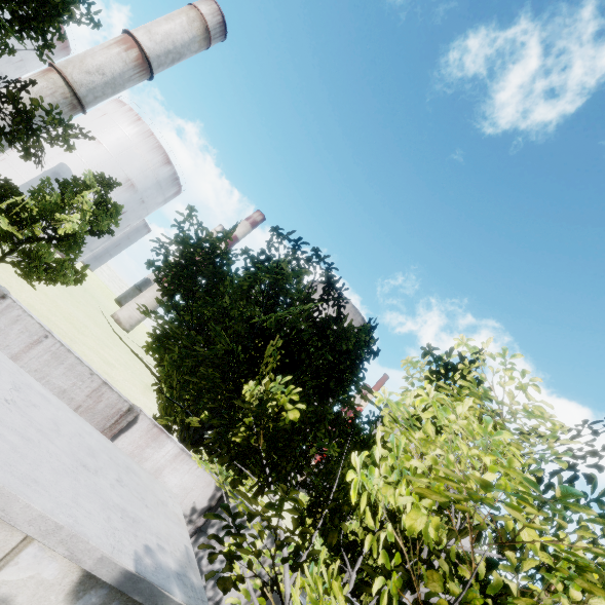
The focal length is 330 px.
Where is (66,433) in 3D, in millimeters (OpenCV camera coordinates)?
(-2740, 1533, 3731)

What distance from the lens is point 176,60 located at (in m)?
49.1

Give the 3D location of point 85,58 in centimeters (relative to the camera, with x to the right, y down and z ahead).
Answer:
(-2747, -3088, 4218)

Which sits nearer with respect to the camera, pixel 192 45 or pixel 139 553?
pixel 139 553

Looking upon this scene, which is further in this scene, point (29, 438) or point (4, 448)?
point (29, 438)

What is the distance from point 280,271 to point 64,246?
11.9m

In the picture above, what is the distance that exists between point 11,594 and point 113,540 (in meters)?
0.71

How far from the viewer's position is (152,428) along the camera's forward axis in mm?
6412

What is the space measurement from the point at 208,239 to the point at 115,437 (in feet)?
18.5

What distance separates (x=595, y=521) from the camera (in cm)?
135

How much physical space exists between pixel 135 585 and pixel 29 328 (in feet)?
14.4

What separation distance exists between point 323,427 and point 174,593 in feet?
20.7

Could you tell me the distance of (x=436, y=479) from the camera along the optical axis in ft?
5.81

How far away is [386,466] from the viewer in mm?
2401

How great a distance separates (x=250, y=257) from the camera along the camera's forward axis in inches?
322

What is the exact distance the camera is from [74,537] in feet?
8.46

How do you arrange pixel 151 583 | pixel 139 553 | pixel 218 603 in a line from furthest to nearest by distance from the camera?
1. pixel 218 603
2. pixel 139 553
3. pixel 151 583

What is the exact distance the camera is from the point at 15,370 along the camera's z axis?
3948mm

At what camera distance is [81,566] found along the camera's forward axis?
2.61 metres

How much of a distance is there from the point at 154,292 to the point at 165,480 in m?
64.6

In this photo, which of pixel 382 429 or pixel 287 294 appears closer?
pixel 382 429

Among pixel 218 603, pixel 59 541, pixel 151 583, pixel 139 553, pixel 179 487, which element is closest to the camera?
pixel 59 541

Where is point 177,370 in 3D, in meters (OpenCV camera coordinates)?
(-3.32, 1.82, 8.62)
